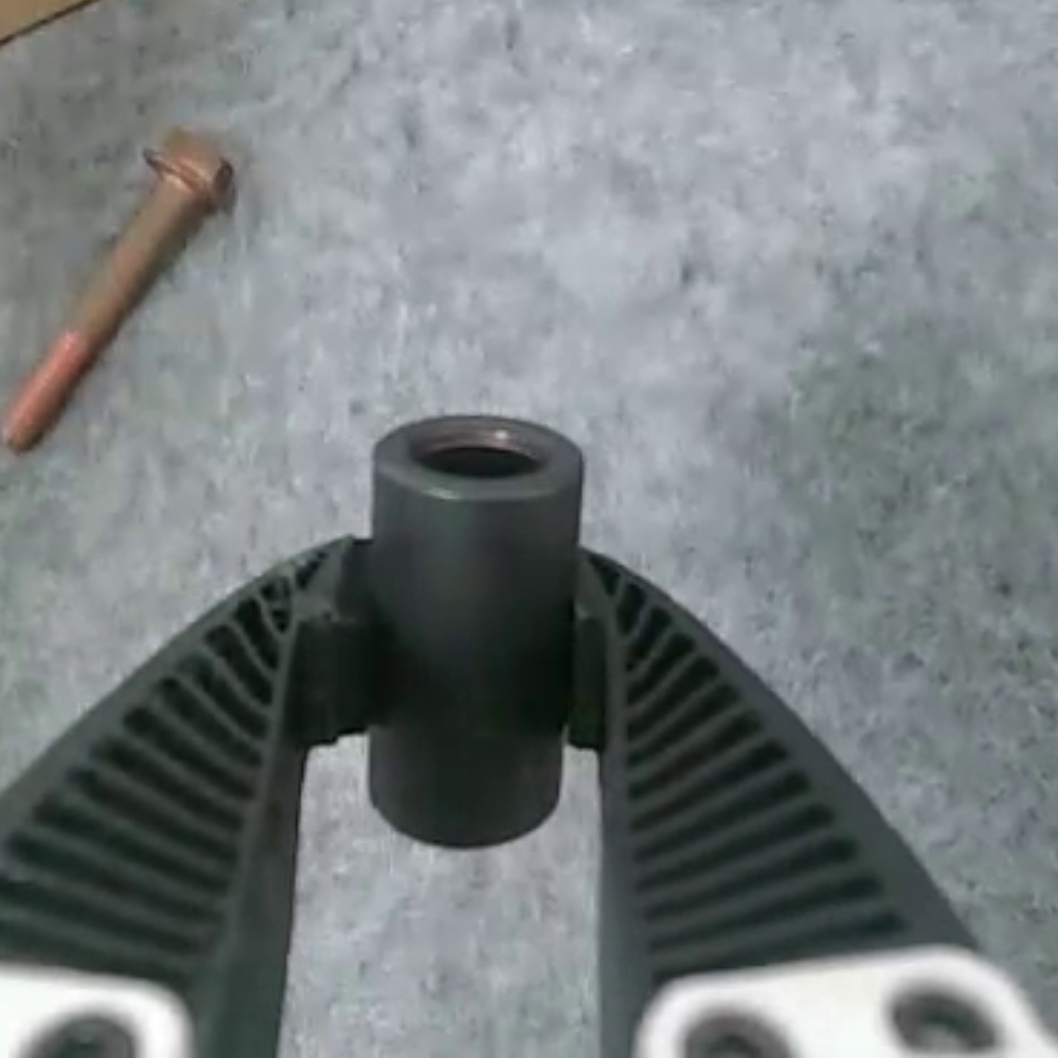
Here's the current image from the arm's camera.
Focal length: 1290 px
The width of the dark sleeve is 2cm.
The dark sleeve sits 12cm from the camera.
The actual length of the dark sleeve is close to 4cm.
